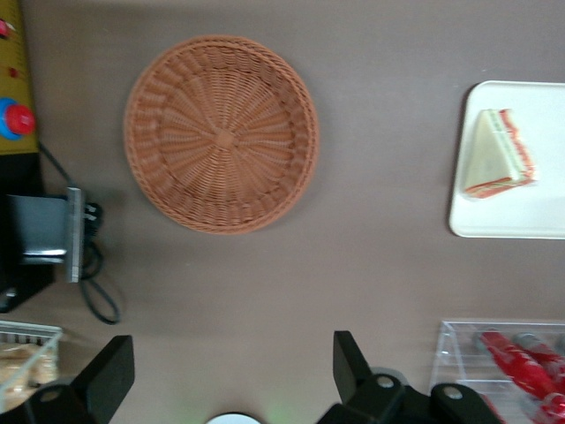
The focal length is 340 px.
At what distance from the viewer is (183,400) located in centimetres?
68.9

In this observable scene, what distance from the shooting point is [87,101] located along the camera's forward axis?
1.802 ft

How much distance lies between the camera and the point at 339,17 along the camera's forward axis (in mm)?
531

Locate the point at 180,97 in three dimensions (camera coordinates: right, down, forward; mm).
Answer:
(-166, -189, 541)

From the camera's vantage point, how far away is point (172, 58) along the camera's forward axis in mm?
496

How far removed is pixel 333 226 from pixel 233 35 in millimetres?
352

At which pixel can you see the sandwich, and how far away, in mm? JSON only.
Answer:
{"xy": [496, 155], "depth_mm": 524}

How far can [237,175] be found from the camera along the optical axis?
57.3 cm

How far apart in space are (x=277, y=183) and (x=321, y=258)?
16.2 cm

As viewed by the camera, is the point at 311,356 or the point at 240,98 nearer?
the point at 240,98

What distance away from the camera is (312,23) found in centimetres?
53.2

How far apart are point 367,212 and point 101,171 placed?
1.520 feet

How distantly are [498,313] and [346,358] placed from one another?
2.199 feet

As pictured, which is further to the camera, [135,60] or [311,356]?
[311,356]

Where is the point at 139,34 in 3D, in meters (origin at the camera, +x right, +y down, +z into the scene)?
(-0.226, -0.283, 0.529)

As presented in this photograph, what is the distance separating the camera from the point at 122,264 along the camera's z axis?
0.616 meters

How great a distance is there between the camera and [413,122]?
0.572 metres

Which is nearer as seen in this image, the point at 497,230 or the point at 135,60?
the point at 135,60
